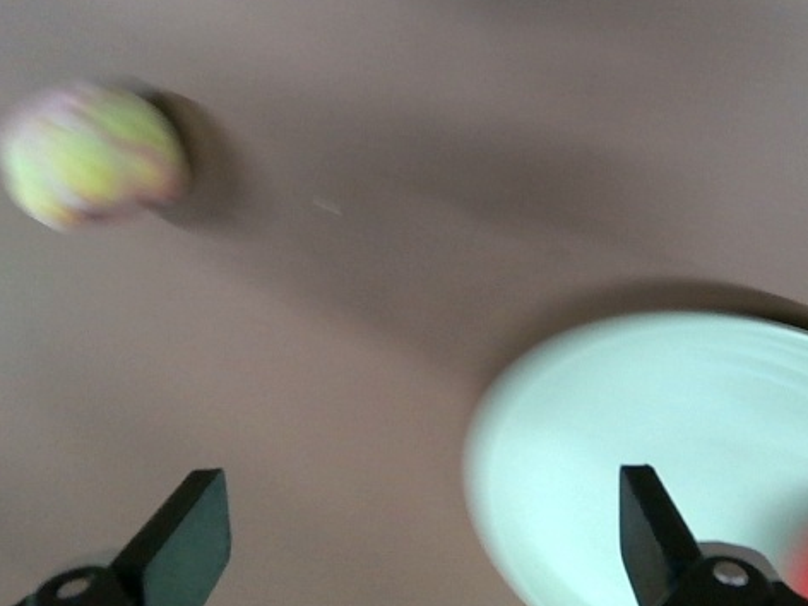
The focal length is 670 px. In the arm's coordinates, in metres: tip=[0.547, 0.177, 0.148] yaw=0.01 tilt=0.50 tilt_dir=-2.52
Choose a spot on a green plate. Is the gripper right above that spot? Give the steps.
Green plate: at (719, 456)
Spot straight below the gripper: (580, 252)
Error right in the picture ≈ 0.069 m
Error up in the picture ≈ -0.087 m
Picture right, in the arm's axes = (cos(yaw), sin(yaw)) = (cos(0.01), sin(0.01)) = (1.000, 0.010)
Picture up, in the arm's axes = (-sin(yaw), cos(yaw)) = (-0.010, 1.000)
Move = error right · picture right + error up · picture up = 0.069 · (1.000, 0.010) + (-0.087) · (-0.010, 1.000) = (0.070, -0.086) m
Target = tip + move = (0.547, 0.177) + (0.070, -0.086) = (0.617, 0.091) m
Distance to move = √(0.070² + (-0.086)²) = 0.111 m
Lined up (within 0.02 m)? 0.111 ≥ 0.02, so no
